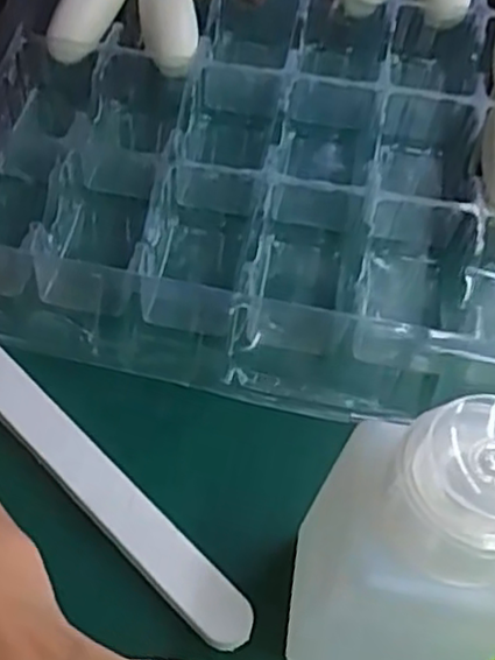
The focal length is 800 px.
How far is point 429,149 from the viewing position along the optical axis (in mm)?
413

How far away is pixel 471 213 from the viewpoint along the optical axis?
0.353m

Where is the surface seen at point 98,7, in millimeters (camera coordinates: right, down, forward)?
(-74, -153, 407)

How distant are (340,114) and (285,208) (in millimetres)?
66

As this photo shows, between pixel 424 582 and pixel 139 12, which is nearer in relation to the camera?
pixel 424 582

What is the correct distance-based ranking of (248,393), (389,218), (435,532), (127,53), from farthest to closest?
(127,53) → (389,218) → (248,393) → (435,532)

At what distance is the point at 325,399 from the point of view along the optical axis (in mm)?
308

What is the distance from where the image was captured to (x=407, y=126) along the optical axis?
41.8cm

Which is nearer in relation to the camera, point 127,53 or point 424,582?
point 424,582

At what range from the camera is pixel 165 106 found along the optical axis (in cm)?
41.6

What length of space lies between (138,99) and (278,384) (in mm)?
185

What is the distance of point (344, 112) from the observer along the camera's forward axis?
41.4 centimetres

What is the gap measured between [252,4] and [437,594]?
0.350 metres

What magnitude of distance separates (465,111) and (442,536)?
0.262m

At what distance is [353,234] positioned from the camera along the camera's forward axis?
37.3 cm

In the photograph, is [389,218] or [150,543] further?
[389,218]

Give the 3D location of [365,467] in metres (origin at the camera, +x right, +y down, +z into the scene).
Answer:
(0.030, 0.036, 0.210)

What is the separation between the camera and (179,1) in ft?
1.338

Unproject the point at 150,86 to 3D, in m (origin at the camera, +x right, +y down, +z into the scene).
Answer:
(-0.049, -0.117, 0.412)

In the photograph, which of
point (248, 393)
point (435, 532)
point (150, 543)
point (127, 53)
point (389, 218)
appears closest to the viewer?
point (435, 532)

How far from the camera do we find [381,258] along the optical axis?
0.372m

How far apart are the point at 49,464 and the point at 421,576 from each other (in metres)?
0.144
